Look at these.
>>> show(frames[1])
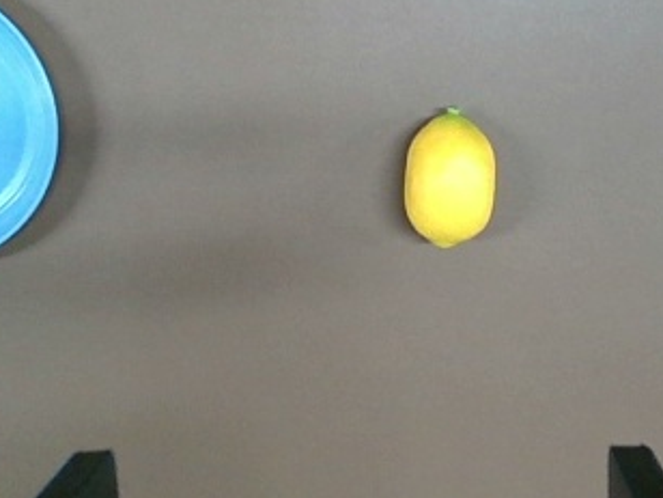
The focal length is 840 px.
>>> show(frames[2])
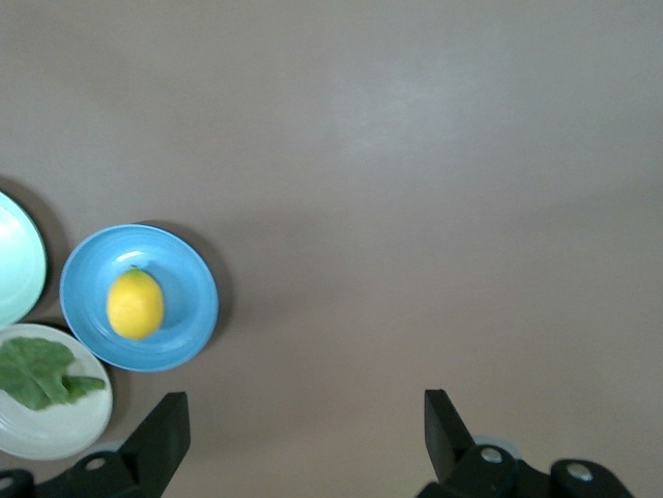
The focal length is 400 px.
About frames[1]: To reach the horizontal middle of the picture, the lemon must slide left.
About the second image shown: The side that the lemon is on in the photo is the left.
